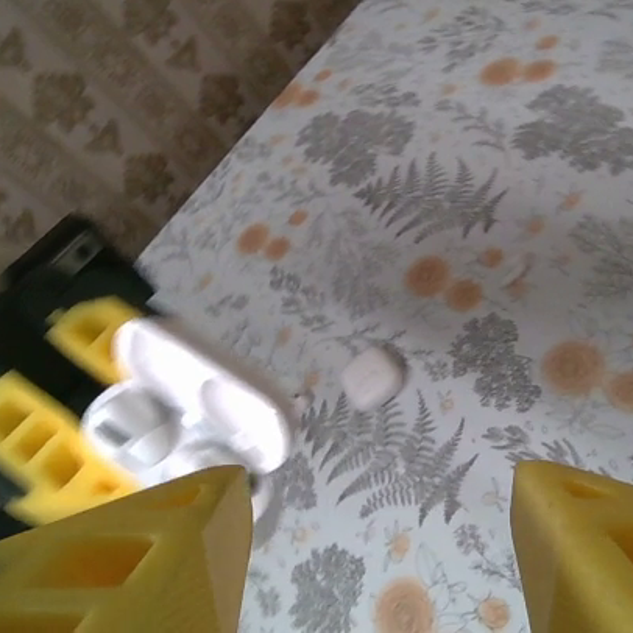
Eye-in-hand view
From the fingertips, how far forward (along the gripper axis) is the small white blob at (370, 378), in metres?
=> Looks like 0.313 metres.
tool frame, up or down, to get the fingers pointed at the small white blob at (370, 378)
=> Move the gripper down.
